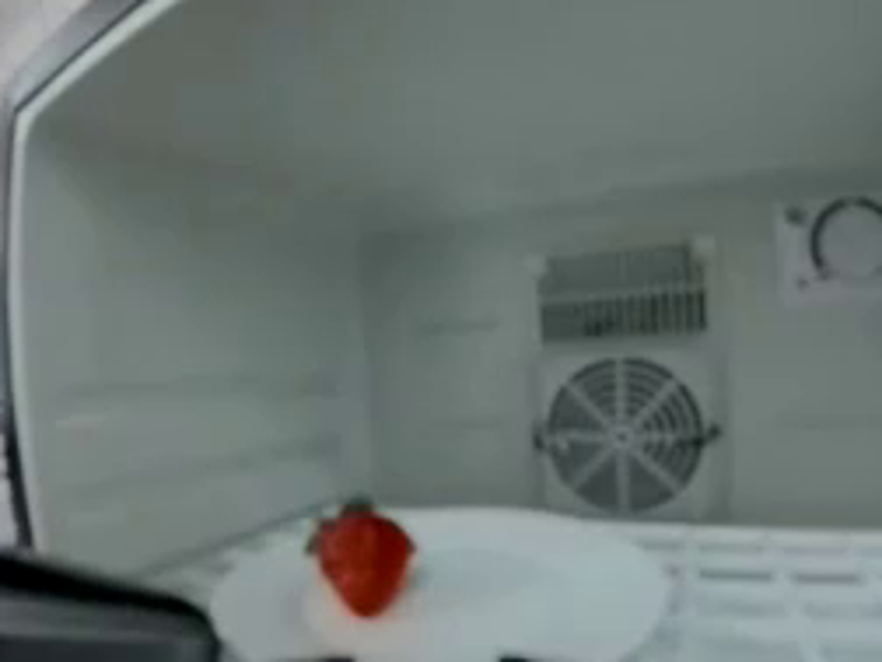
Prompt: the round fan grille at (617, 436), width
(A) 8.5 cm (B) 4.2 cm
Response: (A) 8.5 cm

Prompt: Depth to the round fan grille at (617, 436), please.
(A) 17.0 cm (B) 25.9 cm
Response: (B) 25.9 cm

